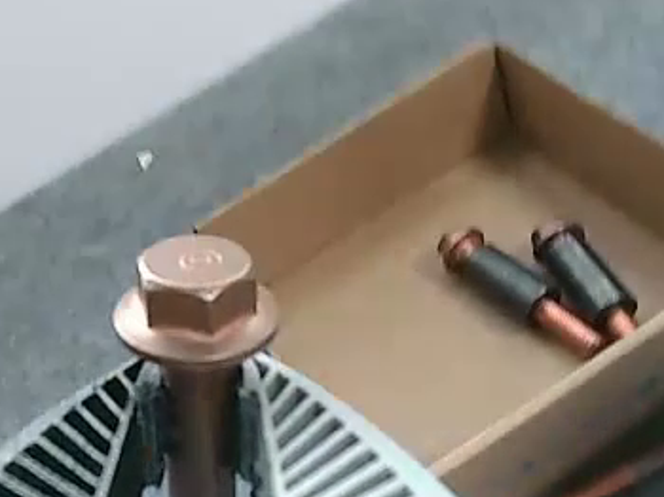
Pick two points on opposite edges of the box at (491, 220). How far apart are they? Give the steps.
True size ~ 15.9 cm
Edge pixels: (406, 92), (627, 425)
Size in pixels = sqrt((627 - 406)**2 + (425 - 92)**2) = 400 px
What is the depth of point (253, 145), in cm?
46.2
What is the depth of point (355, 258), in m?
0.380
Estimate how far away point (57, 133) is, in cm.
50.2
